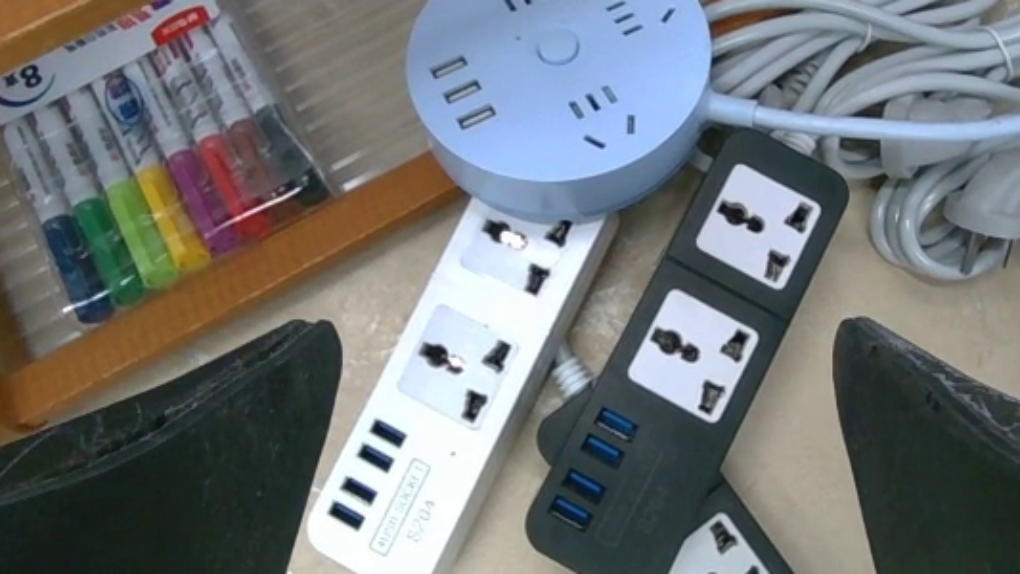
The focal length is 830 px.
**Question:** In a top-to-bottom list of what's in the photo, would the round blue socket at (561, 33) be placed after the black power strip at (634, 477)?
(a) yes
(b) no
**Answer:** b

**Question:** Sweeping upward from the bottom border of the picture, would the round blue socket be reached after the black power strip?
(a) no
(b) yes
**Answer:** b

